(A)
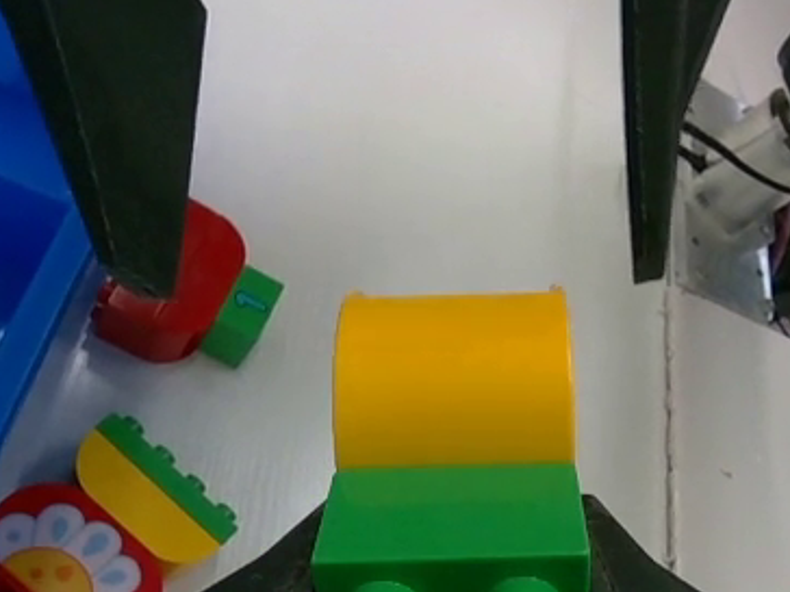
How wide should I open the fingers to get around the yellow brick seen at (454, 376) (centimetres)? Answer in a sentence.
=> Width-wise, the yellow brick seen at (454, 376) comes in at 3.2 cm.
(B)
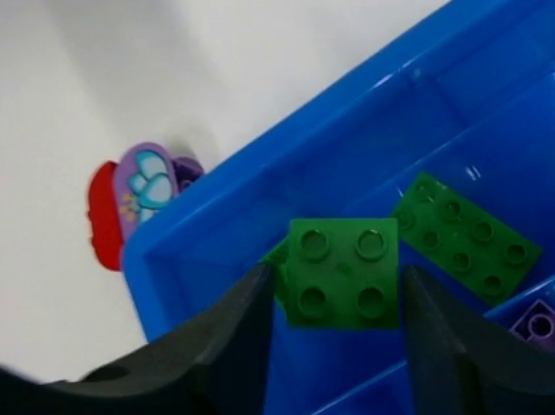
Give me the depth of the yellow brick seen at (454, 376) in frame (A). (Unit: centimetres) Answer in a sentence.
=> The yellow brick seen at (454, 376) in frame (A) sits 11.5 cm from the camera.
